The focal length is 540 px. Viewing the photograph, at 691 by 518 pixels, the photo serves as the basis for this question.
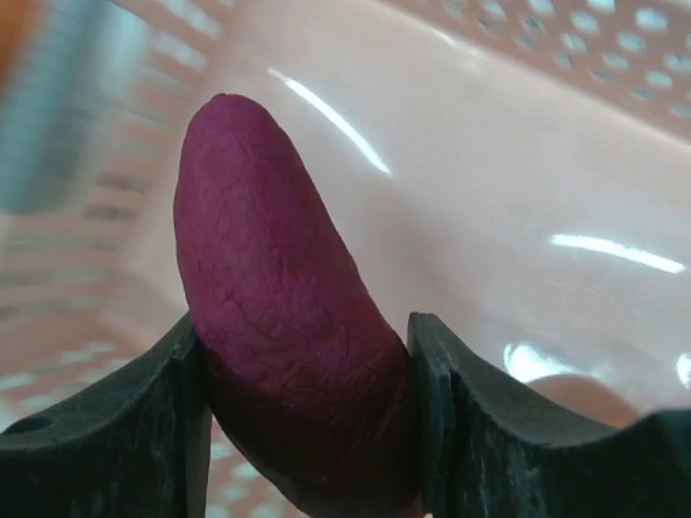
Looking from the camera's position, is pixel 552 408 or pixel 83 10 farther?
pixel 83 10

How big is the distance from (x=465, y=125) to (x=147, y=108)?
13.3 centimetres

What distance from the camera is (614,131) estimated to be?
220 mm

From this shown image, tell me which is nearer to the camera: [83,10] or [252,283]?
[252,283]

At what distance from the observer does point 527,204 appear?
22.9cm

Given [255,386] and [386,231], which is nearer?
[255,386]

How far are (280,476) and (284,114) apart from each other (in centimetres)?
18.0

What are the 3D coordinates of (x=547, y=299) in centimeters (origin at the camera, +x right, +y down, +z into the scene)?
(8.6, 1.7, 22.9)

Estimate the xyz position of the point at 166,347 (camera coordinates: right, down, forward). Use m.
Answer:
(-0.038, 0.019, 0.112)

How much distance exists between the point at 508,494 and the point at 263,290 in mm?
60

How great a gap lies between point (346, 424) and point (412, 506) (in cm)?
2.6

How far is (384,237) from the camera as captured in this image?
24.3cm

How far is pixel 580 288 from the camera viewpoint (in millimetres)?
226

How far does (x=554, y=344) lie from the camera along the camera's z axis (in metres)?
0.229

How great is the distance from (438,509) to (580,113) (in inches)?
7.05

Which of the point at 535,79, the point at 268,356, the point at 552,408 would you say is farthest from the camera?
the point at 535,79

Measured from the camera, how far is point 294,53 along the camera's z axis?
24.8 cm

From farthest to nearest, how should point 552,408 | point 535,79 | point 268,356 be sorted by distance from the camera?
point 535,79, point 268,356, point 552,408

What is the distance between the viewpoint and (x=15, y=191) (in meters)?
0.176

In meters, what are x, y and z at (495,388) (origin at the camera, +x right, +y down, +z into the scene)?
(0.025, 0.021, 0.089)

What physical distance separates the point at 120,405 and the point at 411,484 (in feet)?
0.203

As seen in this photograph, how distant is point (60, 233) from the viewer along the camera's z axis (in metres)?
0.201

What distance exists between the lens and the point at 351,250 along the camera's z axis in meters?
0.247
